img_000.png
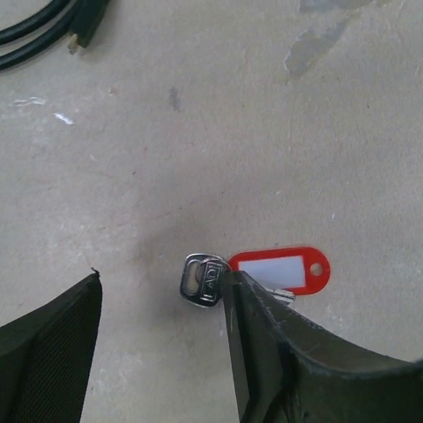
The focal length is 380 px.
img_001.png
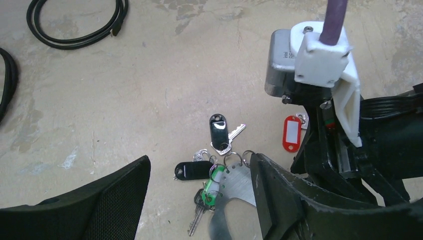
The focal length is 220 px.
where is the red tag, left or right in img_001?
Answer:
right
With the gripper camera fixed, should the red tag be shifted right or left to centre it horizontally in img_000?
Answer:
left
